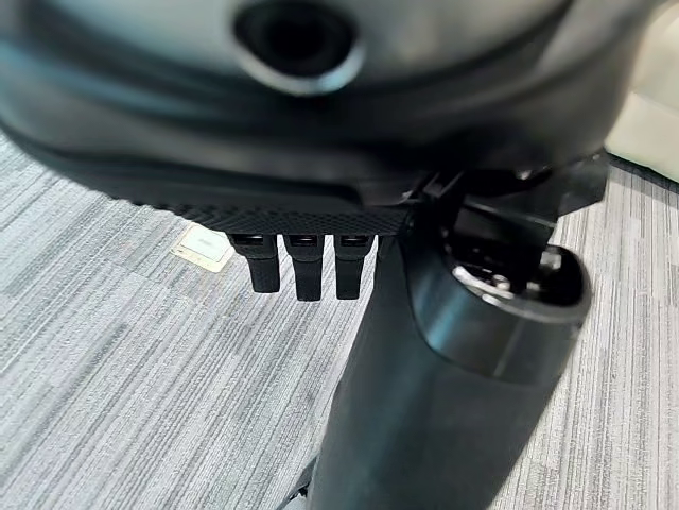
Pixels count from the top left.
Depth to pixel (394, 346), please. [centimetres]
7.4
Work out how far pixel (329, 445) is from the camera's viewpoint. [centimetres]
10.0
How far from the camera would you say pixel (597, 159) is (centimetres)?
7.1
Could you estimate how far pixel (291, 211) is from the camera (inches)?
2.8
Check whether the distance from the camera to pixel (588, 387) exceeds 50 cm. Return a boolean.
True
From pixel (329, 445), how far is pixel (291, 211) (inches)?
2.9
